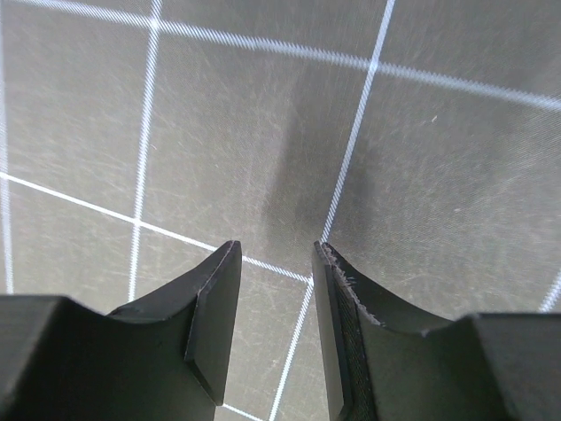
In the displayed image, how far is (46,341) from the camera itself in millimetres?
33

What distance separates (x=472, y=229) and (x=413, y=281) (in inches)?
1.44

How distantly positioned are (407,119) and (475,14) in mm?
45

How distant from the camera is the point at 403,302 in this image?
0.085m

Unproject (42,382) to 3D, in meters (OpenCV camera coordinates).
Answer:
(-0.023, 0.017, 0.033)

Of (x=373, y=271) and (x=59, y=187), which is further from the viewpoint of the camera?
(x=59, y=187)

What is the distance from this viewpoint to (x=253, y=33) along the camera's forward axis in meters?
0.159

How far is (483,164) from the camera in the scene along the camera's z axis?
147mm

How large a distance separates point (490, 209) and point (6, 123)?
0.909 ft

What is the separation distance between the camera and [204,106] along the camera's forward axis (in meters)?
0.176

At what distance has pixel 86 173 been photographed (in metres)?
0.208

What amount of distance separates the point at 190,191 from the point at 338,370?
0.130 metres

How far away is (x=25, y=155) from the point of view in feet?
0.717

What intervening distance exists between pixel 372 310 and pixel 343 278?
23 mm

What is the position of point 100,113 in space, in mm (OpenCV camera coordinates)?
(-101, -54, 195)

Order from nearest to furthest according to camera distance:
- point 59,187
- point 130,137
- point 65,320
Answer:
1. point 65,320
2. point 130,137
3. point 59,187

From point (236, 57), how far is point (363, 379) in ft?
0.489

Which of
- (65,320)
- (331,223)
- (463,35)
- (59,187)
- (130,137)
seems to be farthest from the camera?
(59,187)

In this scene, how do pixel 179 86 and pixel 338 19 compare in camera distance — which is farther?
pixel 179 86

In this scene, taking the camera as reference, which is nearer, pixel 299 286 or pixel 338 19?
pixel 338 19

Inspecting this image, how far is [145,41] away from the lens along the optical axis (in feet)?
0.576

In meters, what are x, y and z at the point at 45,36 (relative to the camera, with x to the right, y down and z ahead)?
(-0.130, -0.097, 0.192)

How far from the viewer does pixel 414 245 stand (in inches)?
6.46
